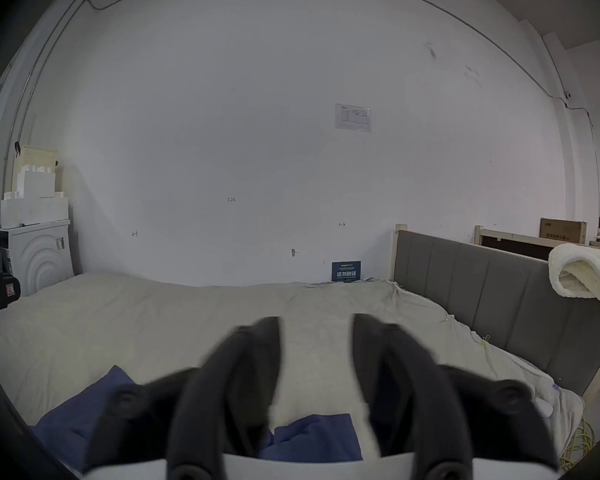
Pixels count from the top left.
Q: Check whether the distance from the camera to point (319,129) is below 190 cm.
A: yes
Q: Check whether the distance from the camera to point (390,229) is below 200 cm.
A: yes
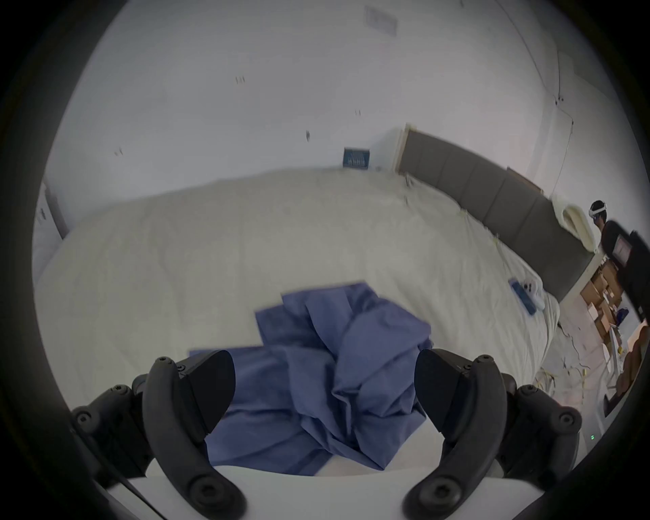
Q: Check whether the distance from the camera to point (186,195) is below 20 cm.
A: no
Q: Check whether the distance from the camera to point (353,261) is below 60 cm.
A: yes
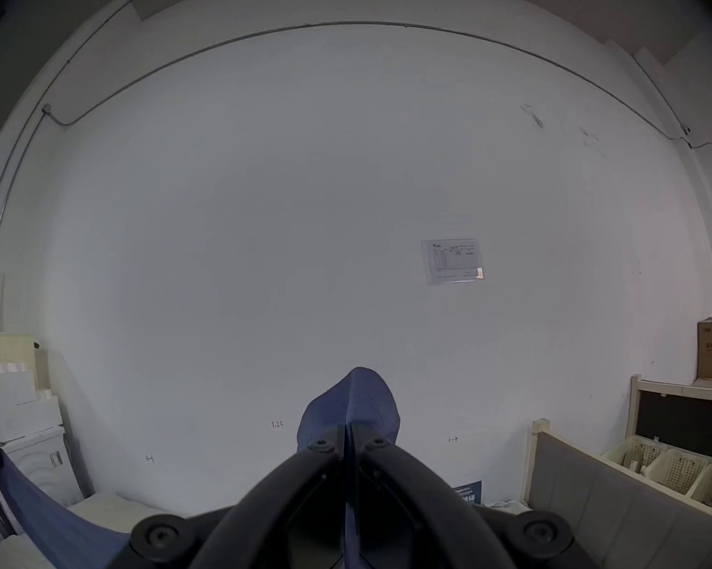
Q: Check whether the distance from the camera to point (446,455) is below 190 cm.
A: yes
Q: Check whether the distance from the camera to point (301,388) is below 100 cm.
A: yes
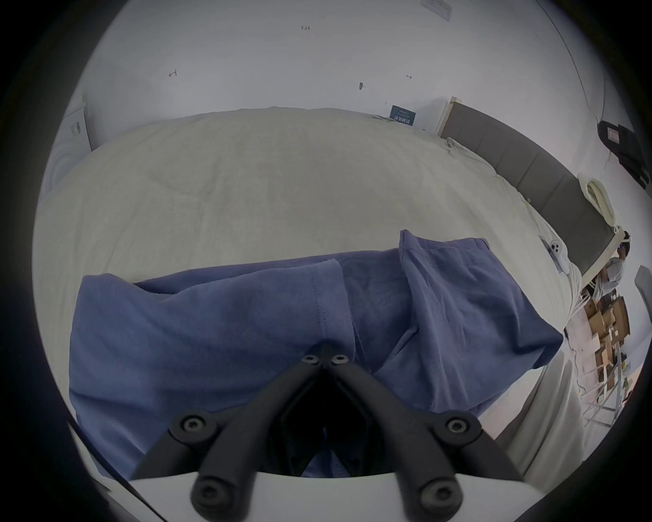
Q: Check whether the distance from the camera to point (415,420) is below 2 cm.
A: no
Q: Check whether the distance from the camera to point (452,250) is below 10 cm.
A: no
